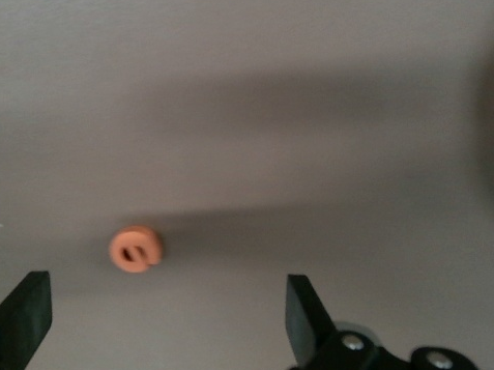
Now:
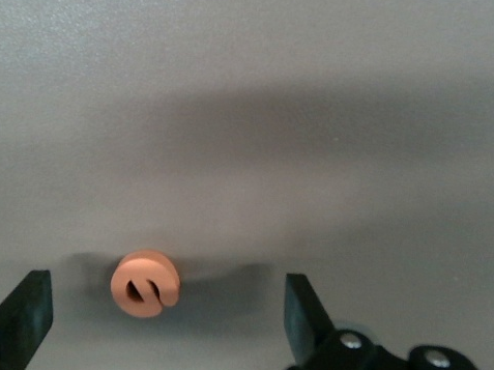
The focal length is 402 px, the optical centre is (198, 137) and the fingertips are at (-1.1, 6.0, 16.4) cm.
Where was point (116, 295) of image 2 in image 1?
[114, 257]
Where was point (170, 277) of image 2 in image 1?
[155, 245]
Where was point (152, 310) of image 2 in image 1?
[141, 267]
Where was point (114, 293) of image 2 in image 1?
[112, 255]
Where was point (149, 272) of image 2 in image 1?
[138, 241]
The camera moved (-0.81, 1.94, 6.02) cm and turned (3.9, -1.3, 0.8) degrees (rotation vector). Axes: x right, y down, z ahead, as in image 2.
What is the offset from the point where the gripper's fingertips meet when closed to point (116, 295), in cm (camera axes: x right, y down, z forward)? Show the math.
Match in image 1: (114, 257)
Lens distortion: small
Corrected for the turn = (114, 257) rotated by (-3.9, 1.3, -0.8) degrees = (124, 288)
Parallax in x = 124 − 116 = 8 px, too small to triangulate
Depth ≈ 15.7 cm
Right of the camera = (x − centre x) × depth ÷ focal length = (116 − 198) × 15.7 ÷ 402 = -3.2 cm
Down from the camera = (y − centre y) × depth ÷ focal length = (295 − 137) × 15.7 ÷ 402 = 6.2 cm
From the fingertips = (right, down, depth) − fingertips = (-3.2, 6.2, 15.7) − (-1.1, 6.0, 16.4) = (-2.1, 0.2, -0.7) cm
Between the fingers? maybe
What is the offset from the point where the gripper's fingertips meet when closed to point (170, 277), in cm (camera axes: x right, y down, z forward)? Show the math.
Match in image 1: (155, 245)
Lens distortion: small
Corrected for the turn = (155, 245) rotated by (-3.9, 1.3, -0.8) degrees = (165, 275)
Parallax in x = 165 − 170 = -5 px, too small to triangulate
Depth ≈ 15.5 cm
Right of the camera = (x − centre x) × depth ÷ focal length = (170 − 198) × 15.5 ÷ 402 = -1.1 cm
Down from the camera = (y − centre y) × depth ÷ focal length = (277 − 137) × 15.5 ÷ 402 = 5.4 cm
From the fingertips = (right, down, depth) − fingertips = (-1.1, 5.4, 15.5) − (-1.1, 6.0, 16.4) = (0.0, -0.6, -0.9) cm
Between the fingers? yes
